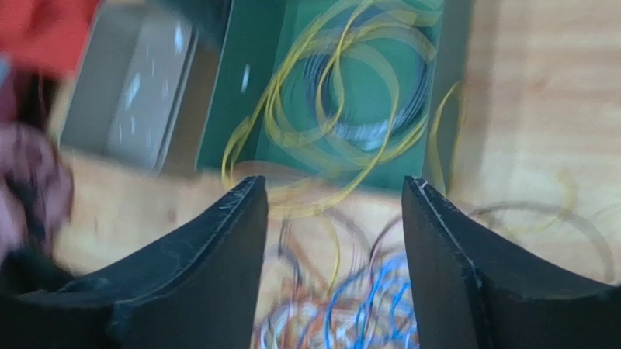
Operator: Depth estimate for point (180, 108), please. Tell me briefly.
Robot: I'd say 47.5 cm.
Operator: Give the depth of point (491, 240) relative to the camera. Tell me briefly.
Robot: Roughly 9.4 cm.
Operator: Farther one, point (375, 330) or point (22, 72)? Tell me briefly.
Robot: Probably point (22, 72).
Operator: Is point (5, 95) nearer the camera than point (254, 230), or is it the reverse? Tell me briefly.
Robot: Point (254, 230), it seems.
